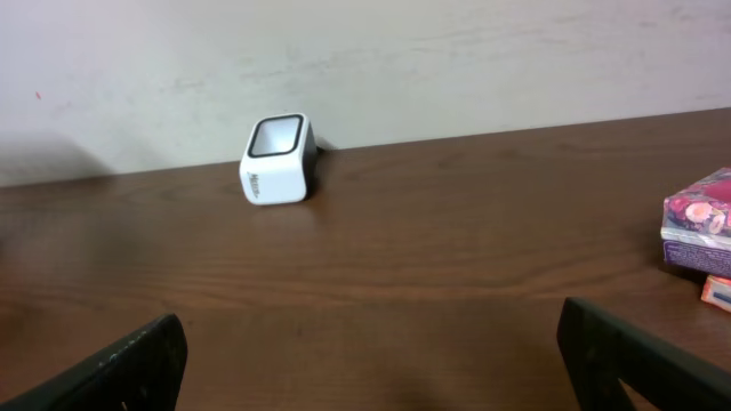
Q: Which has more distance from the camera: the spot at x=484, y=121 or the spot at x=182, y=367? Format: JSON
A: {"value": "spot at x=484, y=121"}
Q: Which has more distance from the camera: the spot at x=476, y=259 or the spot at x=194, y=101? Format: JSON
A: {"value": "spot at x=194, y=101"}
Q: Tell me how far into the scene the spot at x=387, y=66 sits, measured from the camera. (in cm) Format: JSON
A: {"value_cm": 52.9}
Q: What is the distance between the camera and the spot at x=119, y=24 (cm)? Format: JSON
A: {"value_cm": 54.3}
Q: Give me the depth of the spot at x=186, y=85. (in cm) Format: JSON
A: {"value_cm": 58.0}
